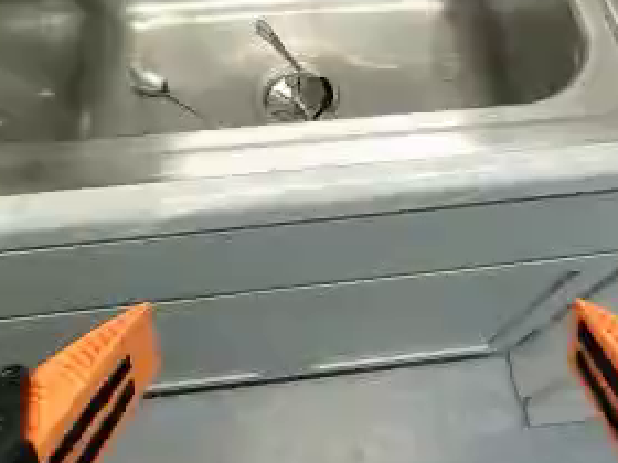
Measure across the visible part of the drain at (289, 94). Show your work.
Actual size ~ 9.5 cm
Opposite edges: (263, 94), (336, 94)
Size in pixels = 336 - 263 = 73 px
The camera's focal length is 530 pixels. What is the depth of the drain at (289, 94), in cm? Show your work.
Distance = focal length * actual size / size in pixels = 530 * 9.5 / 73 = 69.0 cm
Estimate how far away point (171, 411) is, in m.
1.069
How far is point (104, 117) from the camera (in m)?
0.631
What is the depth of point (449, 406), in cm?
110.0
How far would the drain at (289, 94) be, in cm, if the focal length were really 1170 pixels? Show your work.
Distance = focal length * actual size / size in pixels = 1170 * 9.5 / 73 = 152.3 cm
